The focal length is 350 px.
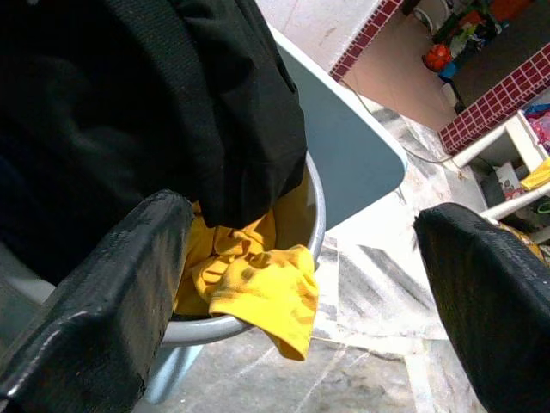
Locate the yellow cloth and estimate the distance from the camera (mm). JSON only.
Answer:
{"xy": [258, 289], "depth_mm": 293}

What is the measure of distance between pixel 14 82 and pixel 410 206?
1.569m

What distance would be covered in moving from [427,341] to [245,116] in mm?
1212

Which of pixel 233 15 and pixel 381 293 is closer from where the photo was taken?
pixel 233 15

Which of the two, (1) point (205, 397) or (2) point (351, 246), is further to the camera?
(2) point (351, 246)

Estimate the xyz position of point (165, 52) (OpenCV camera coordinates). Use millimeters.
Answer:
(-60, -84, 191)

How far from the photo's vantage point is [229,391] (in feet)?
2.700

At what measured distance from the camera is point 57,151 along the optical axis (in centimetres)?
19.3

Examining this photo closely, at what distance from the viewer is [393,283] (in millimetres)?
1254

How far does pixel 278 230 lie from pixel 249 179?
0.618 feet

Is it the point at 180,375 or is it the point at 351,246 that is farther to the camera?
the point at 351,246

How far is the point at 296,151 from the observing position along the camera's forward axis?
11.67 inches

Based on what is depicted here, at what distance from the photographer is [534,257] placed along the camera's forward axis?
65 mm

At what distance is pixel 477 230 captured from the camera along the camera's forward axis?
2.91 inches

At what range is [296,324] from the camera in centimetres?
29.1

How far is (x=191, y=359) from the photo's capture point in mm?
564

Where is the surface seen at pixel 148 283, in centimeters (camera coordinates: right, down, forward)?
(-2.6, 1.6, 7.2)

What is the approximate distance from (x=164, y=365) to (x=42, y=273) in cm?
34.7
